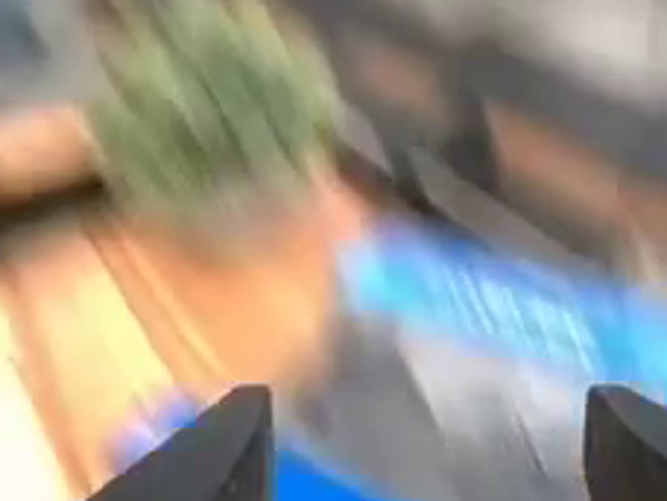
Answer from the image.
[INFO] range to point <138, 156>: 53.0 cm
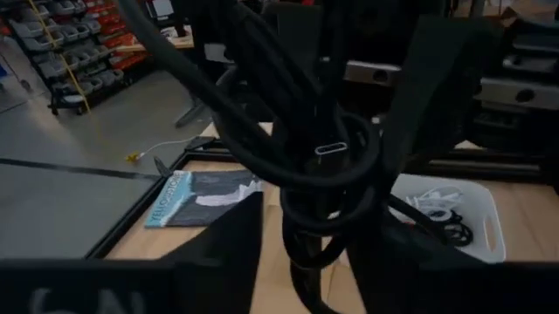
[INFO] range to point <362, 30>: 13.7 cm
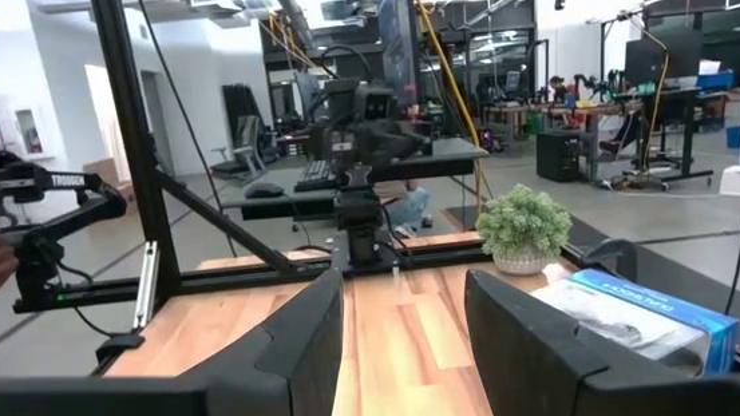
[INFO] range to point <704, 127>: 548.6 cm
